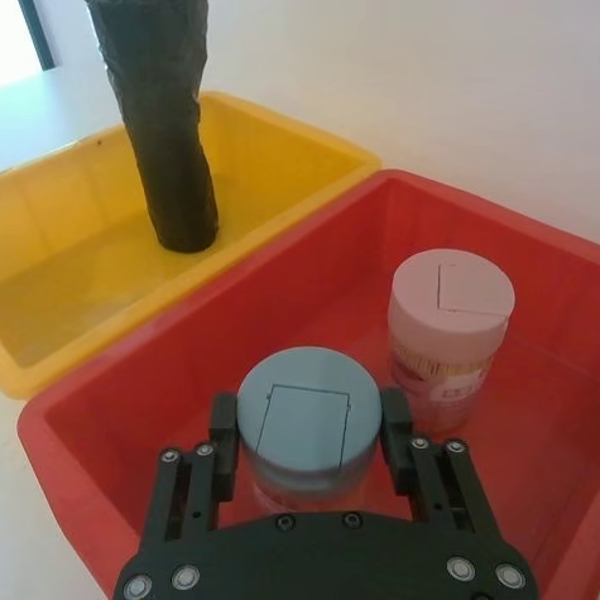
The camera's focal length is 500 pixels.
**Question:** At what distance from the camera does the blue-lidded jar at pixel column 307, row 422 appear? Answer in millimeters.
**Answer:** ~160 mm

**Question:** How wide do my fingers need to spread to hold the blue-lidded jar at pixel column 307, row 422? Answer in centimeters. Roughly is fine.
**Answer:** ~5 cm

